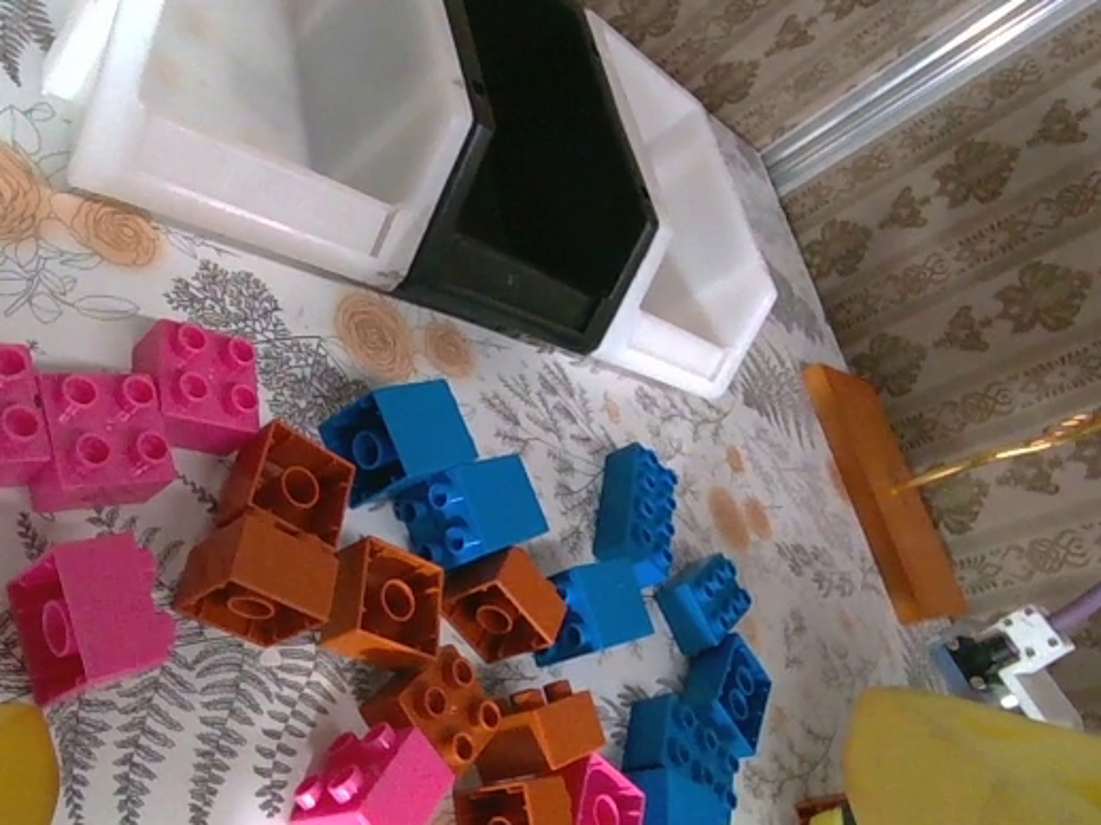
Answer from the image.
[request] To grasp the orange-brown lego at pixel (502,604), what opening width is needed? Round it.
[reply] 4 centimeters
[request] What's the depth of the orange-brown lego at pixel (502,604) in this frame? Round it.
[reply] 28 centimeters
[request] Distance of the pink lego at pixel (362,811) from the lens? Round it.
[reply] 21 centimeters
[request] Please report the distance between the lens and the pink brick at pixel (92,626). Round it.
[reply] 18 centimeters
